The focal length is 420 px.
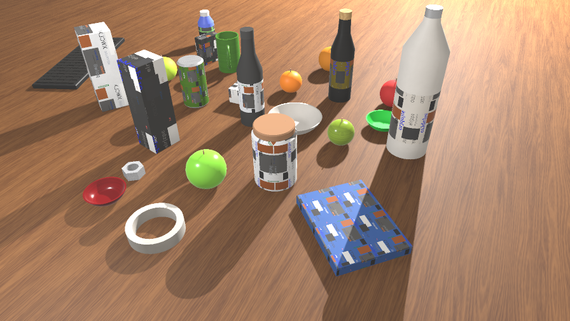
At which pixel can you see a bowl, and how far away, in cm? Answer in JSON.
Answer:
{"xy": [379, 120], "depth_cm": 102.1}

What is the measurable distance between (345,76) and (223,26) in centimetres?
70.3

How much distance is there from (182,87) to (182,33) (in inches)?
21.37

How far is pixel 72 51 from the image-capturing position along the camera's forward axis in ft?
4.466

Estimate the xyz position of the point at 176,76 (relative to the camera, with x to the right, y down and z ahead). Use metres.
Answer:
(-0.323, -0.249, 1.235)

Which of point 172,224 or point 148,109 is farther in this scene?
point 148,109

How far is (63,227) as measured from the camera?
2.481 feet

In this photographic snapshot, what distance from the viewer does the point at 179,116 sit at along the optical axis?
3.459ft

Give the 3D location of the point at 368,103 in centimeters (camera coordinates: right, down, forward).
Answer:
(21.9, -15.0, 109.5)

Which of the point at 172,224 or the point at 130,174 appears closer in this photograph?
the point at 172,224

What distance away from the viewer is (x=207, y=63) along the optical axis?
1.293m

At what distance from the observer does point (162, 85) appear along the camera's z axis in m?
0.870

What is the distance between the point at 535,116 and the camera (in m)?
1.035

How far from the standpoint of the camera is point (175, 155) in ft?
3.037

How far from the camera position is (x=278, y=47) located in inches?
55.09

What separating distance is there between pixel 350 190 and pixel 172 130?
42.5 cm

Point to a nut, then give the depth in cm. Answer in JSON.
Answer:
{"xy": [133, 171], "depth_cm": 85.0}

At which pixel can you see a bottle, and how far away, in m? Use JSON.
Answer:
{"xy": [341, 60], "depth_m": 1.028}

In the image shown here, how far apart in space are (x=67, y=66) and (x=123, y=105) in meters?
0.320
